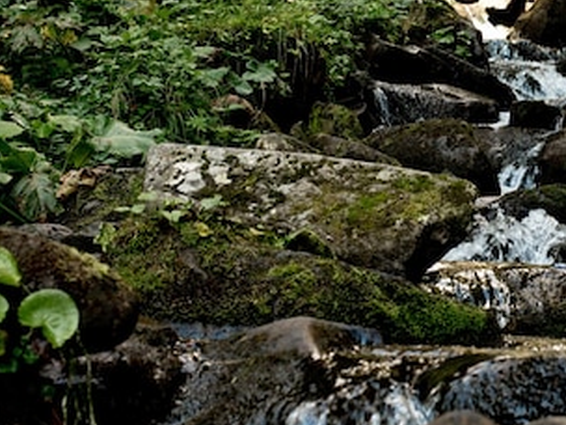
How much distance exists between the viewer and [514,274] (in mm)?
6371

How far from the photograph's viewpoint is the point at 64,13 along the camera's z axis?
26.7 ft

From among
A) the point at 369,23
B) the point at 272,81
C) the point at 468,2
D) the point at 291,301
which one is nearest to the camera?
the point at 291,301

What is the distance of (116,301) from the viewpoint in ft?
11.8

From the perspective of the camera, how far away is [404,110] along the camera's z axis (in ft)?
37.6

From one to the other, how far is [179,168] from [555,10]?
10.0 metres

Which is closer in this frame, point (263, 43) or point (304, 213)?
point (304, 213)

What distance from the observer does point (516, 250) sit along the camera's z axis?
25.1ft

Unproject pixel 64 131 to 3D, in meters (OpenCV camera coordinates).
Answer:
(-1.56, -0.59, 6.74)

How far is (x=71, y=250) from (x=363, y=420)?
1320 millimetres

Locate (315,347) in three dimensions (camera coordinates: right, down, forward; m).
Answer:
(0.15, 0.61, 4.09)

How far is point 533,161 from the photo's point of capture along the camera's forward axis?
990 cm

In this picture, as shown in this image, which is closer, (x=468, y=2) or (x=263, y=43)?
(x=263, y=43)

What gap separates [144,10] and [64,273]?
538cm

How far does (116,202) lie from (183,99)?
171 cm

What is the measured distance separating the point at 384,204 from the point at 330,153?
2807 millimetres

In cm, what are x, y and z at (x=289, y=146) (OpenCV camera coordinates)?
(6, -57, 783)

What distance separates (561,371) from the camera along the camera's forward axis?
12.2 feet

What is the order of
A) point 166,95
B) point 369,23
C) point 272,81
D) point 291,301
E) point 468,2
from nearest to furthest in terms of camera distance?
point 291,301, point 166,95, point 272,81, point 369,23, point 468,2

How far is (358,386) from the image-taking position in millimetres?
3737

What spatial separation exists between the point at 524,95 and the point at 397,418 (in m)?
10.0

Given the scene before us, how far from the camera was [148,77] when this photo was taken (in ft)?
24.3

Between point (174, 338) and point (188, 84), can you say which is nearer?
point (174, 338)
